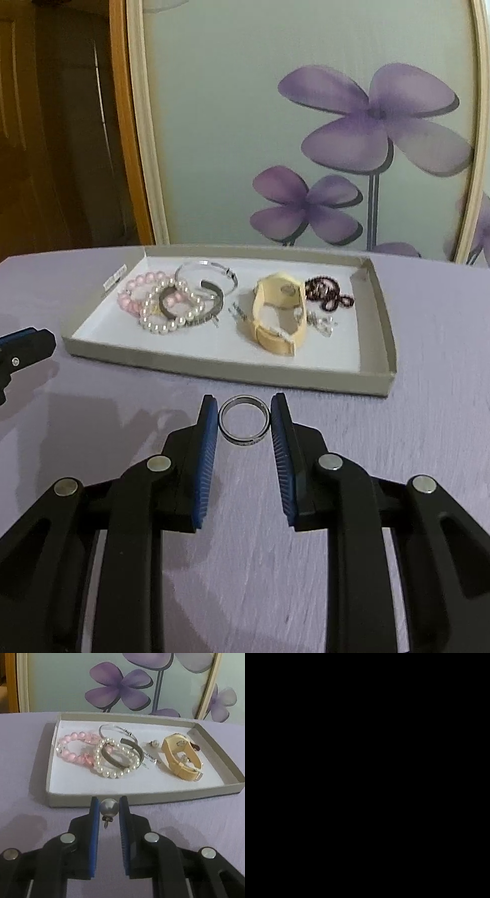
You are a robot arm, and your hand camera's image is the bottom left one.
**is the pearl earring at pixel (109, 808) closer than 8 cm to the camera**
no

**ok so the spot at (158, 865) and the spot at (169, 677), which one is further away from the camera in this shot**
spot at (169, 677)

**Compute the depth of the spot at (234, 830) in camera coordinates. [centimeters] Leave out the unit.**
21.7

**Depth check: which is nearer the camera, the spot at (234, 790) or the spot at (14, 668)?**
spot at (234, 790)

**Between the spot at (129, 818) and the spot at (75, 811), what's closest to the camera?**
spot at (129, 818)

